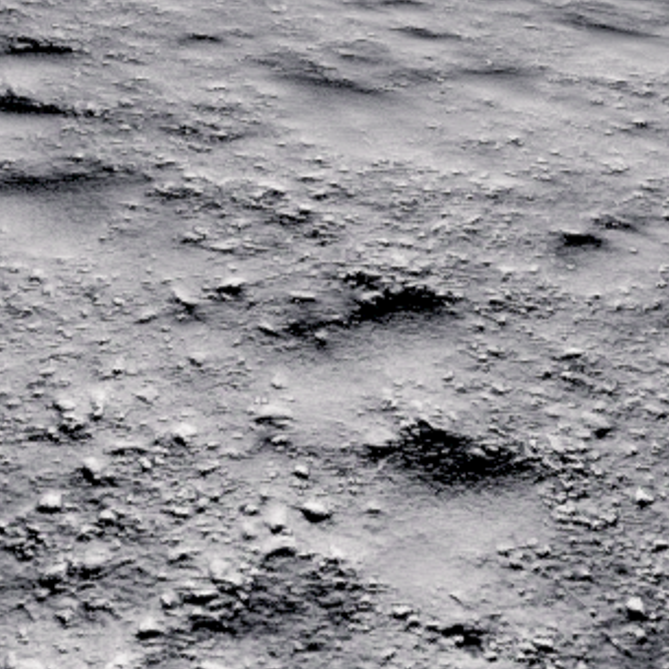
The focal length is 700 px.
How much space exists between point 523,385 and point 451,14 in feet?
20.3

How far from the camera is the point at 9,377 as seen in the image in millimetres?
3105

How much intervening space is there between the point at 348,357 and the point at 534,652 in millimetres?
1555

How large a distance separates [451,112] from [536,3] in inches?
161

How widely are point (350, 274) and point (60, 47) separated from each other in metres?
3.80

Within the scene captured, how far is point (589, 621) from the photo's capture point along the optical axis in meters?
2.29

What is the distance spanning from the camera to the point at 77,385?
308 centimetres

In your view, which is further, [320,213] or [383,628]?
[320,213]

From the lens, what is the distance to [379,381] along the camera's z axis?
3181mm

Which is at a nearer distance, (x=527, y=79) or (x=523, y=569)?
(x=523, y=569)

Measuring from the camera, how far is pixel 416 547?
2.51 m

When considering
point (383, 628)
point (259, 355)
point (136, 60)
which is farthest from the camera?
point (136, 60)

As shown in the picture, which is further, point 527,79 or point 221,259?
point 527,79

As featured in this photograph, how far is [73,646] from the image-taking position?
219 cm

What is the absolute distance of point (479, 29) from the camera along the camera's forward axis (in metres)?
7.67

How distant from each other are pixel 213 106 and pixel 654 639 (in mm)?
4686

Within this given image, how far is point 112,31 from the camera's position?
6472 millimetres

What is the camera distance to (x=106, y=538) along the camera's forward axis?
8.19ft

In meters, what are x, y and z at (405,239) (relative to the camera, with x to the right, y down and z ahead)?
(0.43, -0.55, 4.12)

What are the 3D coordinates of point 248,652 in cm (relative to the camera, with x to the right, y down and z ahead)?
(-26, 100, 219)

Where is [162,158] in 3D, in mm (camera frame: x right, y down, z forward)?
(-1092, -1135, 4761)

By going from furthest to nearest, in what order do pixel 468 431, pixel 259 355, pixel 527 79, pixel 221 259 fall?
1. pixel 527 79
2. pixel 221 259
3. pixel 259 355
4. pixel 468 431

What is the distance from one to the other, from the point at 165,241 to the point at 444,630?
8.58 ft
